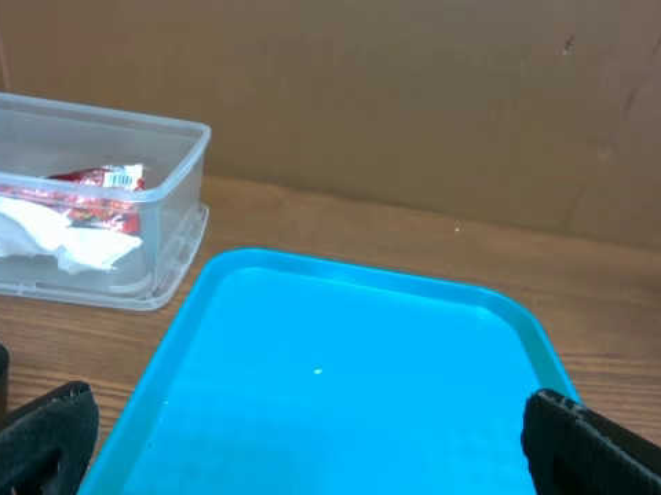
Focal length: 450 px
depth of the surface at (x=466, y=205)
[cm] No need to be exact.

61 centimetres

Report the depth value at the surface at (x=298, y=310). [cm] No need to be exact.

38 centimetres

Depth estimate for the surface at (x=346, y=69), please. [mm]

533 millimetres

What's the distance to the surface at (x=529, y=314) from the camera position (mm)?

411 millimetres

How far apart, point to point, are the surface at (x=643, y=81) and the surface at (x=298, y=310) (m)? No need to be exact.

0.49 metres

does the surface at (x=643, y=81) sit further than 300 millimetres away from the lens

yes

